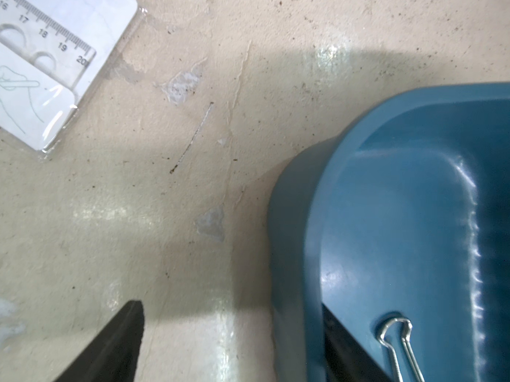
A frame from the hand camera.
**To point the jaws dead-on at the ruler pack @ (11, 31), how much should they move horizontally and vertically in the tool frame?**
9.3 centimetres to the left, 9.2 centimetres up.

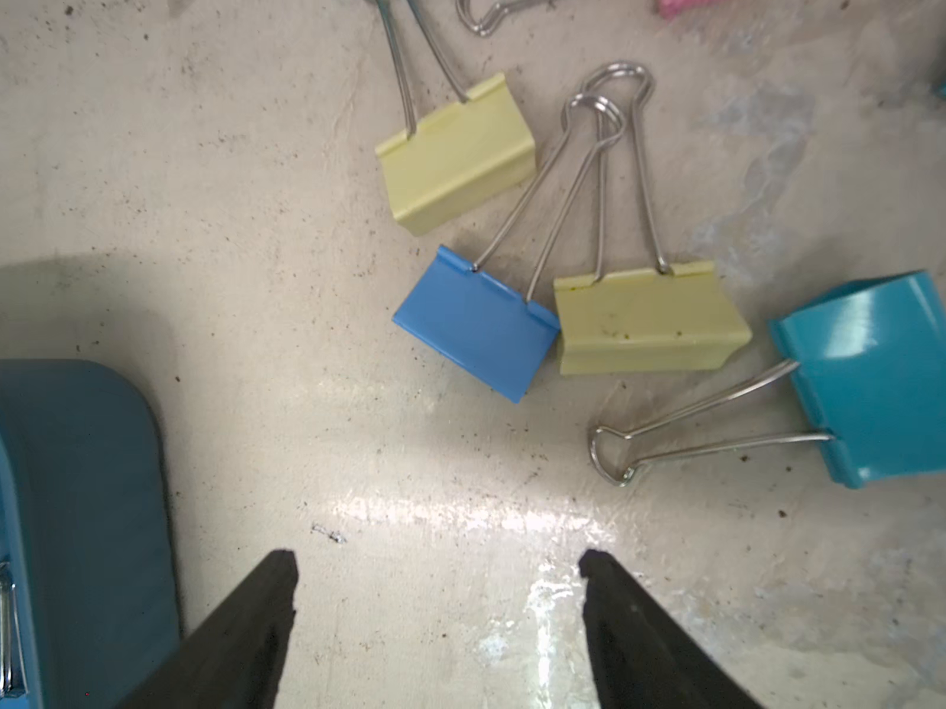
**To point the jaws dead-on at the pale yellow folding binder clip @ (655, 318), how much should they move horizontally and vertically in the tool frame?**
6.6 centimetres to the right, 4.2 centimetres up.

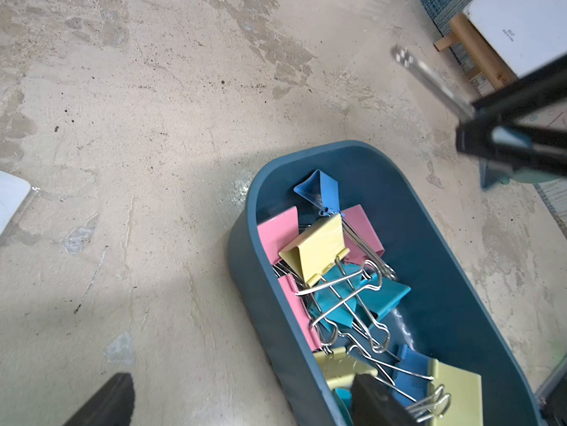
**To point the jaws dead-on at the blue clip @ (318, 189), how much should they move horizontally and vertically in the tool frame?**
5.2 centimetres to the right, 1.7 centimetres up.

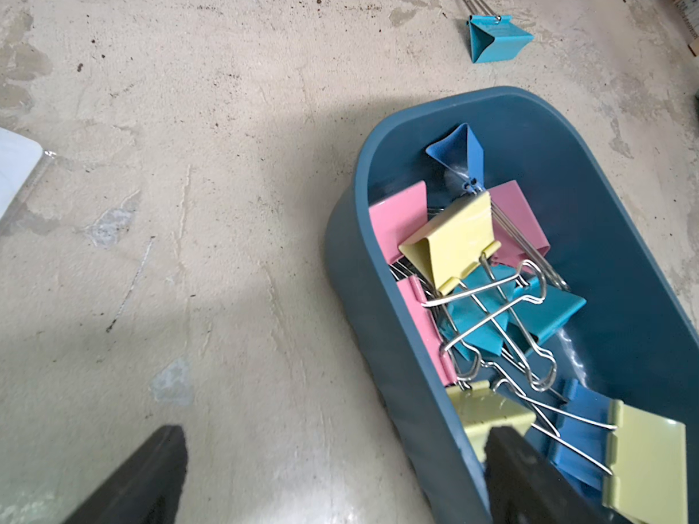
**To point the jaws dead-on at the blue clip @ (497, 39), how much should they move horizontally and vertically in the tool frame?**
11.8 centimetres to the right, 7.5 centimetres up.

